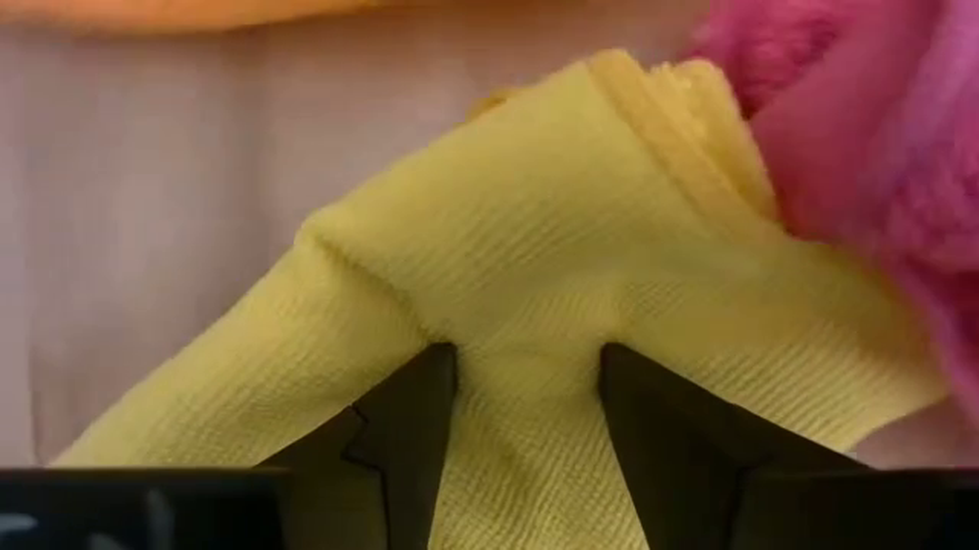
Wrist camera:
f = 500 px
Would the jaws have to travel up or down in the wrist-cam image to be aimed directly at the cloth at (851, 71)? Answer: up
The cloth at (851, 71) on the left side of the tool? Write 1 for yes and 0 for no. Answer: 0
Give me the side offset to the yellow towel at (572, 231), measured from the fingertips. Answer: right: 0.004 m
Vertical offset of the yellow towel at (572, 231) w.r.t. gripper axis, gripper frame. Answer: up: 0.032 m
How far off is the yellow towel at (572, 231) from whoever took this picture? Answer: roughly 0.088 m
